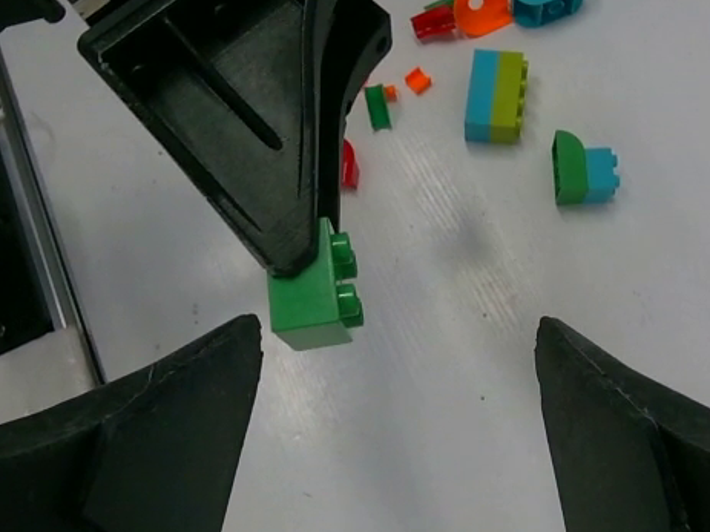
Wider than 0.03m? I mean the teal-lime brick seen at (499, 94).
Answer: Yes.
Before I go further, how long is the teal-lime brick seen at (499, 94) (metres)? Roughly is fine.
Answer: ~0.07m.
